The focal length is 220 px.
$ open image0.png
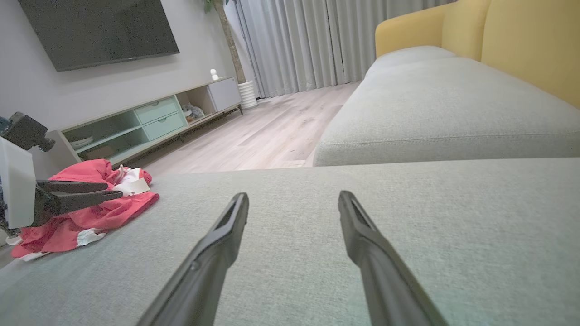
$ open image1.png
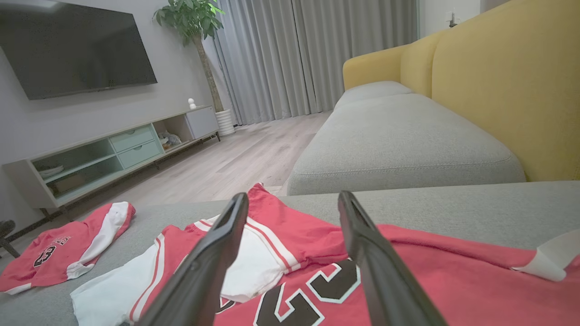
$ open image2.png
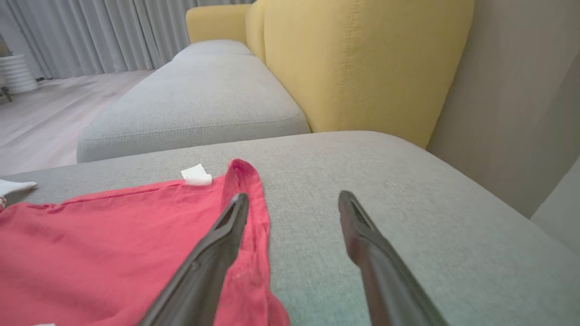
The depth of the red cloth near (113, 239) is 17.7 centimetres.
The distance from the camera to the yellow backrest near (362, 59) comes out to 43.6 centimetres.
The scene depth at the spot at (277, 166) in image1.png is 168.3 centimetres.
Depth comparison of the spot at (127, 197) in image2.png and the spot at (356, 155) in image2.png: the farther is the spot at (356, 155) in image2.png.
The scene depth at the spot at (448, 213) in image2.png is 22.1 centimetres.
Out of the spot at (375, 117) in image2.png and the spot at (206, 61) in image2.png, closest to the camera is the spot at (375, 117) in image2.png.
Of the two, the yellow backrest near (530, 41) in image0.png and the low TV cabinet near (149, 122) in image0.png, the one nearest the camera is the yellow backrest.
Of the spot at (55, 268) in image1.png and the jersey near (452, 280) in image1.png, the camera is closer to the jersey near (452, 280) in image1.png.
